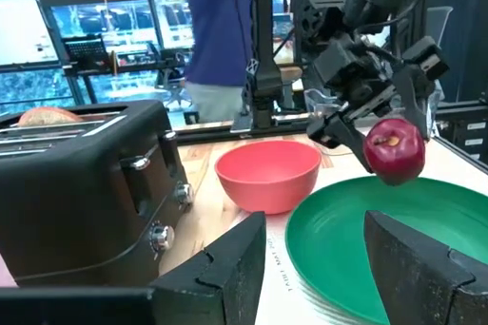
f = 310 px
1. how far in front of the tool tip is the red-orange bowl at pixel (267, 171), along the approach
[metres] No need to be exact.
Still 0.39 m.
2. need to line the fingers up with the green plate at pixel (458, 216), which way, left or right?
Hmm, right.
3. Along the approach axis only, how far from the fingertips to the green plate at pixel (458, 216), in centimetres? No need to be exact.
Roughly 25 cm.
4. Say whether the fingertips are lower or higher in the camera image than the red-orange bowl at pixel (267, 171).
In the camera image, the fingertips appear lower than the red-orange bowl at pixel (267, 171).
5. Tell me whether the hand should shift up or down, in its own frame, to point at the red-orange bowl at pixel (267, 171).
It's down in the gripper's frame.
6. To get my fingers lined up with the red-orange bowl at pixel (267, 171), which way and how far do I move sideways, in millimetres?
Should be 43 mm left.
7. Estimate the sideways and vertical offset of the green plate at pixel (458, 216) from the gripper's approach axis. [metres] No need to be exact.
It's 0.21 m right and 0.13 m down in the gripper's frame.
